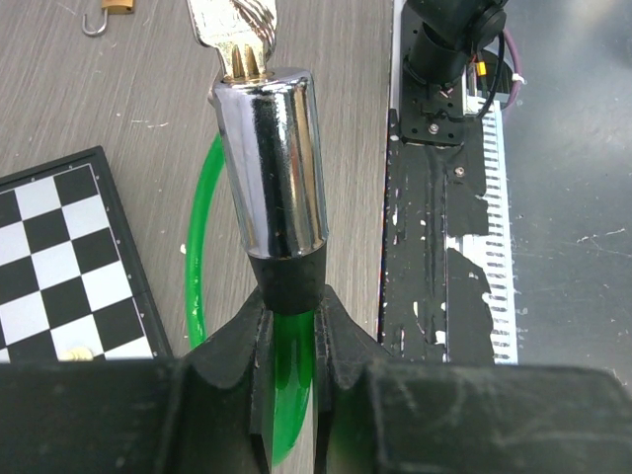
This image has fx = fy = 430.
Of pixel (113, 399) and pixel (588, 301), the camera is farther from pixel (588, 301).
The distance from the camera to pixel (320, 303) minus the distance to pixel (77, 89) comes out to -34.0 centimeters.
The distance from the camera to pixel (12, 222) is 37.6 centimeters.
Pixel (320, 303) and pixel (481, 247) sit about 36.0 centimeters from each other.
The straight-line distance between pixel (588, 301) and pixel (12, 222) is 55.1 centimeters.
